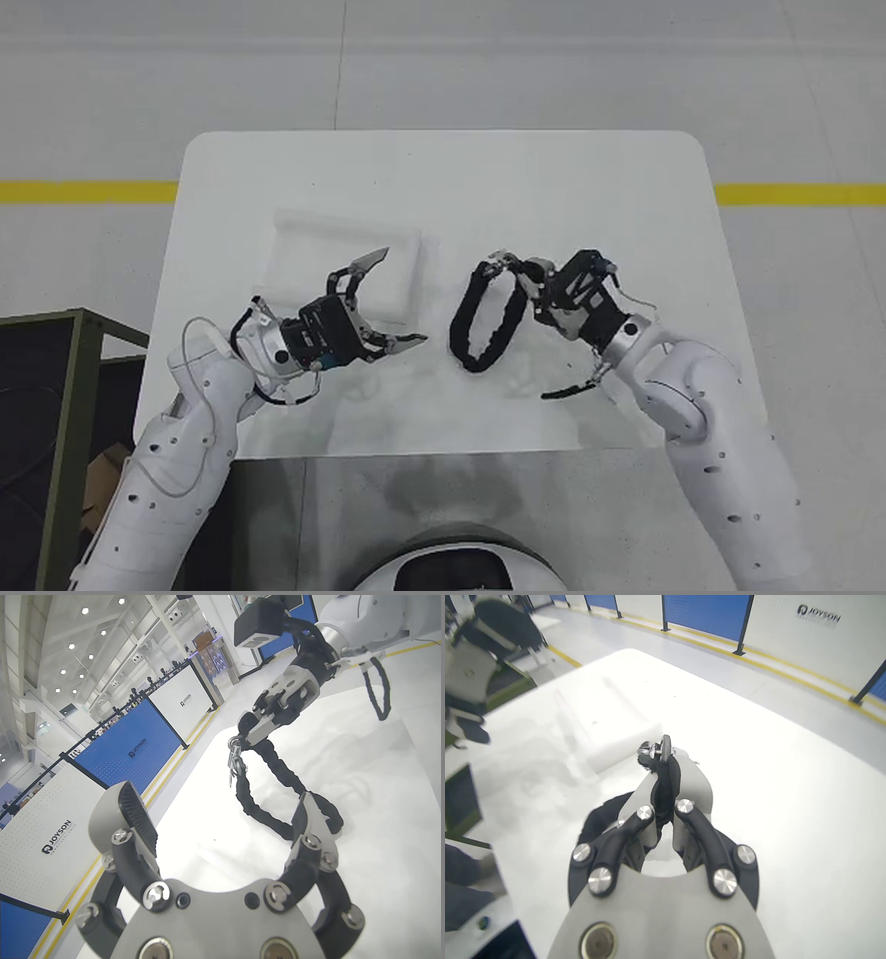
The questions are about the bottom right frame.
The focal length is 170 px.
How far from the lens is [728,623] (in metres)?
2.159

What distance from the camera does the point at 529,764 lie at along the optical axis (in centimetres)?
33.6

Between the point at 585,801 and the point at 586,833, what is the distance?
0.191ft

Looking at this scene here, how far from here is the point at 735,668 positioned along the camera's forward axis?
207.5 cm

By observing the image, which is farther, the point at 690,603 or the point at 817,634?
the point at 690,603

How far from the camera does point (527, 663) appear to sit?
2.441 m

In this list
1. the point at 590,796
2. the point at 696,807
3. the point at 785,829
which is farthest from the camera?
the point at 590,796

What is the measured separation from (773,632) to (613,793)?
9.023ft

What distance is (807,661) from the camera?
1814 millimetres

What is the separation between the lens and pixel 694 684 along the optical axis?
1.495 feet

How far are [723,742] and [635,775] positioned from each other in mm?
191

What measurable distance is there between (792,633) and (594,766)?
268.0 centimetres

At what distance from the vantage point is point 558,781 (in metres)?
0.309

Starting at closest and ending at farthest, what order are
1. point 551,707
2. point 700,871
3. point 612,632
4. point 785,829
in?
point 700,871 → point 785,829 → point 551,707 → point 612,632

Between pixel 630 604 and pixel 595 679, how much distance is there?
12.807ft

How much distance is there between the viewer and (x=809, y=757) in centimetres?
31.3

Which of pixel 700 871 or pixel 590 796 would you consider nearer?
pixel 700 871

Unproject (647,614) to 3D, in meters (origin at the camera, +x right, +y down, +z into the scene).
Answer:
(-0.316, -2.945, 2.933)

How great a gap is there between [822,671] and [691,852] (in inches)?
109.09

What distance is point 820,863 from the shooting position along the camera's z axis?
21.6 centimetres

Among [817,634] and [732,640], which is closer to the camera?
[817,634]

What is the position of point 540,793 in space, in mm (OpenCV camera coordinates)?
(-229, 41, 299)

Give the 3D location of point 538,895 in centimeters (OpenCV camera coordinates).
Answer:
(-17.5, 17.2, 21.3)
